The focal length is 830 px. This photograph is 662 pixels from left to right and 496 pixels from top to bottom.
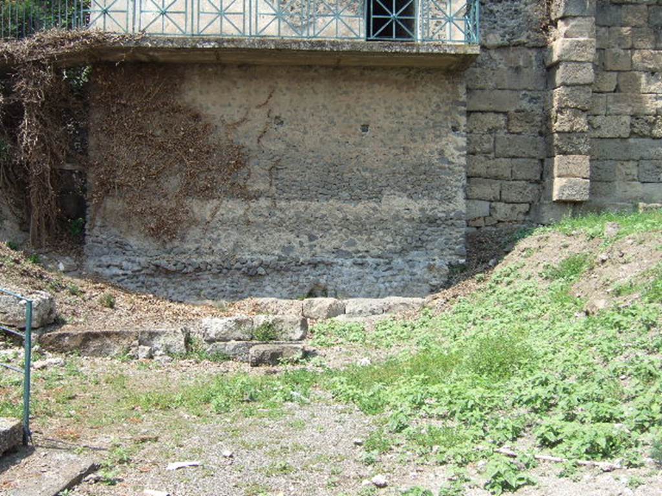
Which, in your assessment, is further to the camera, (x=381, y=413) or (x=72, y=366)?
(x=72, y=366)

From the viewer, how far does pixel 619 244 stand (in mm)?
10312

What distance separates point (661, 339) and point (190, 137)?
7.46 meters

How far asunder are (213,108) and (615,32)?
20.6 ft

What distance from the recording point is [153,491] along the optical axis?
5000 millimetres

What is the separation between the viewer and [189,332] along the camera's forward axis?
30.6 feet

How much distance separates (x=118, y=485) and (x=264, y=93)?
793 centimetres

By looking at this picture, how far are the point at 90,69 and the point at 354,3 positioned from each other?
3.96 m

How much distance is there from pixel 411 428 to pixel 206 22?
26.0ft

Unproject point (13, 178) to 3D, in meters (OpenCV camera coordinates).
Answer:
(-4.68, -1.03, 12.30)

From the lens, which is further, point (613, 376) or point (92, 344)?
point (92, 344)

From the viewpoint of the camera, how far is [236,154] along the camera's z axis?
1212 cm

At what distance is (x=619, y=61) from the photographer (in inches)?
508

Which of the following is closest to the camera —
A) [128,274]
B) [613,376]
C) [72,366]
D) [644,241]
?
[613,376]

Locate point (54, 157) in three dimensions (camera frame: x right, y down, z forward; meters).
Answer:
(-4.03, -1.32, 12.16)

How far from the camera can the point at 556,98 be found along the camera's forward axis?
41.1ft

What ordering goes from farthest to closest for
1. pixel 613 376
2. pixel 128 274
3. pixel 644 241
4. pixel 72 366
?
pixel 128 274, pixel 644 241, pixel 72 366, pixel 613 376

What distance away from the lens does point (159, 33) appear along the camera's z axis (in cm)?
1170

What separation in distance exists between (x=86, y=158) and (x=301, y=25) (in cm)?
371

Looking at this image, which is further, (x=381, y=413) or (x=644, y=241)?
(x=644, y=241)

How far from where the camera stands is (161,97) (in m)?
12.1

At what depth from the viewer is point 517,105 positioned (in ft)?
42.2

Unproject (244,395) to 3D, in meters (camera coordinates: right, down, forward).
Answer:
(-0.74, 1.27, 7.16)
